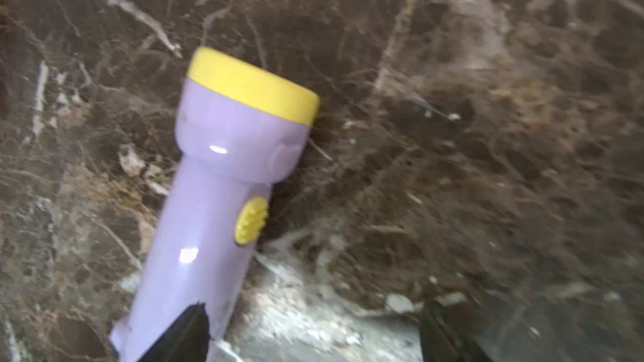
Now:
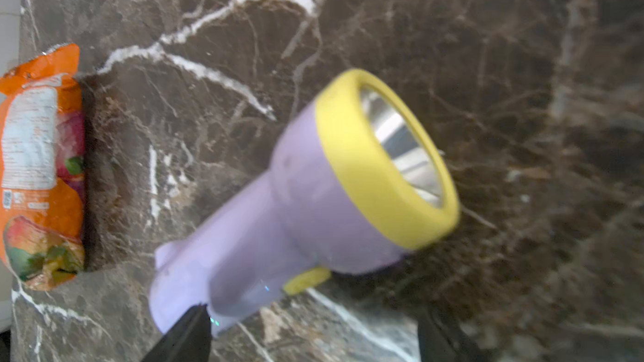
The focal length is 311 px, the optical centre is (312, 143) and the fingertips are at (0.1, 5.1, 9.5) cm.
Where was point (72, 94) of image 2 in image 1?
out of view
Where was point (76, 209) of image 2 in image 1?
out of view
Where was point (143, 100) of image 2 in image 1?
[41, 13]
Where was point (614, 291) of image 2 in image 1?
[390, 204]
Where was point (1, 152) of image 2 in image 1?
out of view
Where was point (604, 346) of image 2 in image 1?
[380, 239]
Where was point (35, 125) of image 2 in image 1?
out of view
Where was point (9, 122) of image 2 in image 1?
out of view
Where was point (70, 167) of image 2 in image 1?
out of view
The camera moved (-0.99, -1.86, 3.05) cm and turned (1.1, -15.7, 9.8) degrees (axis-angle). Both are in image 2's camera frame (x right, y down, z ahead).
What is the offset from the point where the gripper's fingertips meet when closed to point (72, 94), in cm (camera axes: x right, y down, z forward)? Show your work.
Match in image 1: out of view, so can't triangulate
Depth ≈ 20.3 cm
Right of the camera ≈ -15.7 cm
Down from the camera ≈ -3.0 cm
From the fingertips = (right, down, depth) - fingertips = (-15.7, -3.0, 20.3) - (0.1, 5.1, 9.5) = (-15.8, -8.1, 10.8) cm
Would closing now pinch that exact spot? no
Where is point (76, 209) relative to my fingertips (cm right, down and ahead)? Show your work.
Match in image 1: out of view, so can't triangulate
Depth ≈ 20.7 cm
Right of the camera ≈ -15.7 cm
Down from the camera ≈ 4.1 cm
From the fingertips = (right, down, depth) - fingertips = (-15.7, 4.1, 20.7) - (0.1, 5.1, 9.5) = (-15.8, -1.0, 11.2) cm
Would closing now pinch that exact spot? no
